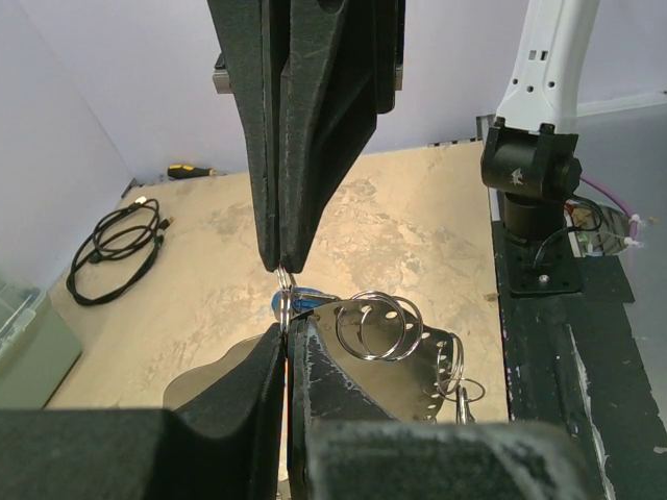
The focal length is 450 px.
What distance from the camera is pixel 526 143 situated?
0.435 m

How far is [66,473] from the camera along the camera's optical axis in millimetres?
30

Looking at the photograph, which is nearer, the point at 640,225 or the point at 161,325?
the point at 640,225

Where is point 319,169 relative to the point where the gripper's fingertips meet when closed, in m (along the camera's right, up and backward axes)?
(0.008, 0.052, 0.003)

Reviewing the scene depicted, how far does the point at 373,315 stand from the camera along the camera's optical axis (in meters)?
0.149

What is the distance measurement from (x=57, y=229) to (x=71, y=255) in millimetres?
55

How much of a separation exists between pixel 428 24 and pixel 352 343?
0.654m

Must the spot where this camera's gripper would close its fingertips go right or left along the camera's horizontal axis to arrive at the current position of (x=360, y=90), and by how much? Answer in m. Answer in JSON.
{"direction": "right", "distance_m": 0.022}

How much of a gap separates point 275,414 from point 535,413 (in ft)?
1.221

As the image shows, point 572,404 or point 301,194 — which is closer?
point 301,194

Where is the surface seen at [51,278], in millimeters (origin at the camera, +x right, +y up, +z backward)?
(-502, -51, -774)

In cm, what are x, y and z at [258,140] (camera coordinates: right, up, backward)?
(-2.2, 3.2, -13.1)

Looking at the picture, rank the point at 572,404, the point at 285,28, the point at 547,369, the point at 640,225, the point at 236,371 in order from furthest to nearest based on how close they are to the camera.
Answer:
the point at 640,225, the point at 547,369, the point at 572,404, the point at 285,28, the point at 236,371

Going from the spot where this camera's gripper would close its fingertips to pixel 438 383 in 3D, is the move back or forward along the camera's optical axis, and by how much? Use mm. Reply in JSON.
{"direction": "forward", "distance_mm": 22}

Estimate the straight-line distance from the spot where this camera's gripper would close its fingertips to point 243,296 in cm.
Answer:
47.0

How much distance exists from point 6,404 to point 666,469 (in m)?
0.641

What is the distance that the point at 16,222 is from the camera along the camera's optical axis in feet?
2.364

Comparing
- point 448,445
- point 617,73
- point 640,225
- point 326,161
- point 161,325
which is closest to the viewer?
point 448,445

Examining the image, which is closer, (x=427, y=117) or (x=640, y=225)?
(x=640, y=225)

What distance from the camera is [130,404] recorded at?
51.7 centimetres

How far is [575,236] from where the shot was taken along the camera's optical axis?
0.523 metres

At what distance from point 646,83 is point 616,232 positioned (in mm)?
321

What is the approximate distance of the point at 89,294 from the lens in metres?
0.699

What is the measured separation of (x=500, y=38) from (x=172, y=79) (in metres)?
0.561

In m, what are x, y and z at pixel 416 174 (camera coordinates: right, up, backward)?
(0.130, 0.119, -0.710)

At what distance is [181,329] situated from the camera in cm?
58.8

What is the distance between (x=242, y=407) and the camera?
77 mm
